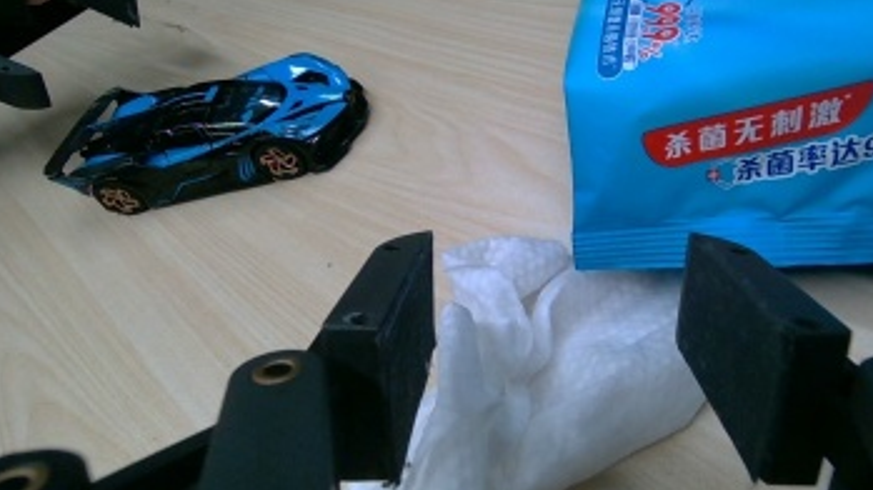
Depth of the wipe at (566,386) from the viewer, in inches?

Its depth is about 5.5 inches.

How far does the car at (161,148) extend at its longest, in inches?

6.2 inches or so.

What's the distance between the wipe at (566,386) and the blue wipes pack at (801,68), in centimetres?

9.3 centimetres

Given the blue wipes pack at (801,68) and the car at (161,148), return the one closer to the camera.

It's the blue wipes pack.

